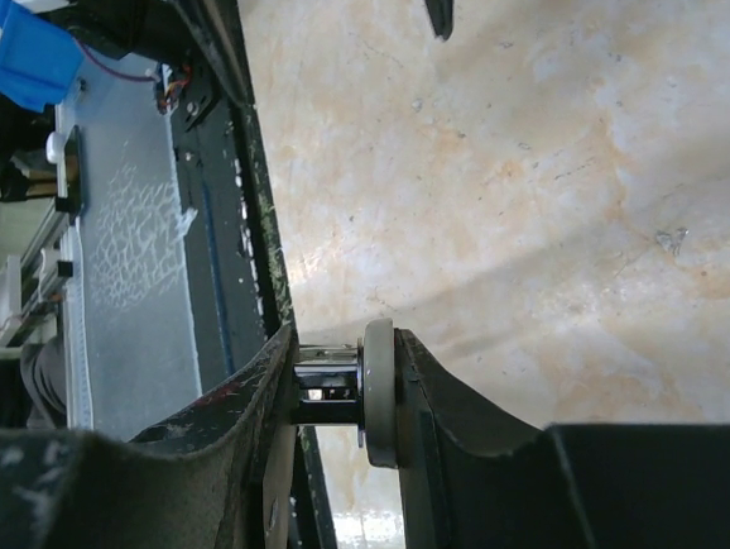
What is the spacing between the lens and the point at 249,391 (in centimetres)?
9.4

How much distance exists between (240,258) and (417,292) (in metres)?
0.211

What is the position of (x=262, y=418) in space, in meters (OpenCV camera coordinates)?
(-0.017, 0.024, 0.082)

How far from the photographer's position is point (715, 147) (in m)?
0.202

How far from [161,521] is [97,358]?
30.39 inches

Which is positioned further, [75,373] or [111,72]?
[75,373]

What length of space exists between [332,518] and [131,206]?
19.08 inches

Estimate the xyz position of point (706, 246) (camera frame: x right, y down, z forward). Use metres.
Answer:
(0.141, -0.012, 0.203)

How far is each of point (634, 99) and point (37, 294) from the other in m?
0.980

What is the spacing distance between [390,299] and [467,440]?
0.258 metres

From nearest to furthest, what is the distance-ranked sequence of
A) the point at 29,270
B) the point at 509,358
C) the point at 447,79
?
the point at 509,358, the point at 447,79, the point at 29,270

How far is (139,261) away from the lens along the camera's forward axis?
24.39 inches

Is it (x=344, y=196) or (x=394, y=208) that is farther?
(x=344, y=196)

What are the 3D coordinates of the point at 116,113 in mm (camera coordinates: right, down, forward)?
(-361, -234, 711)

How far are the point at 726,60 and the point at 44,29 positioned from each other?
0.939 metres

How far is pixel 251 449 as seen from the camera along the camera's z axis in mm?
63

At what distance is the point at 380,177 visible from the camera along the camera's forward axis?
0.338 metres

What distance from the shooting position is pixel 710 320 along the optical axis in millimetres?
201

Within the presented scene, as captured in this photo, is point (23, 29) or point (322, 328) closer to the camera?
point (322, 328)

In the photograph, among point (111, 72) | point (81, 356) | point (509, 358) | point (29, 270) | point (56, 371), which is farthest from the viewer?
point (29, 270)

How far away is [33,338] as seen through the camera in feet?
3.405

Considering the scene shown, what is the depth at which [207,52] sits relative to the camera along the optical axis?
18.1 centimetres

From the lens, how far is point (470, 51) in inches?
11.44
